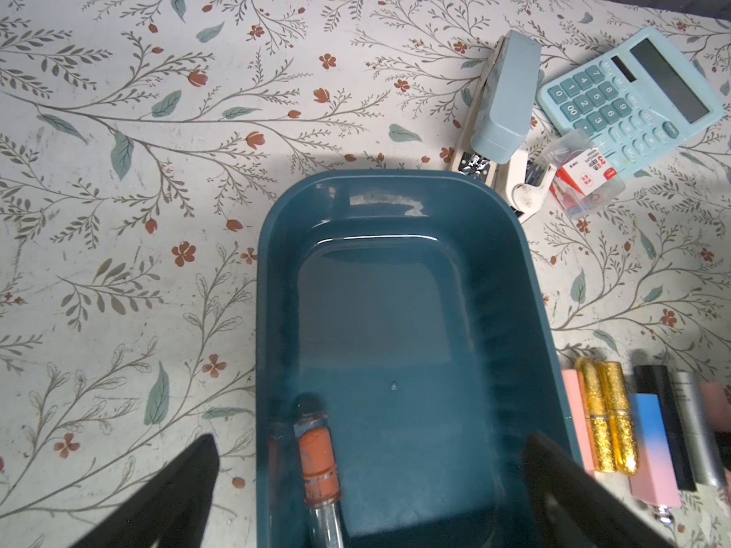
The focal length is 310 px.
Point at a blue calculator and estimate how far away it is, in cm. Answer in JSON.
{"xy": [640, 99], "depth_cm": 31.7}
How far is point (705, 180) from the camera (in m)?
0.335
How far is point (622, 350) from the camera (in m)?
0.261
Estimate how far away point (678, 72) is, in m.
0.315
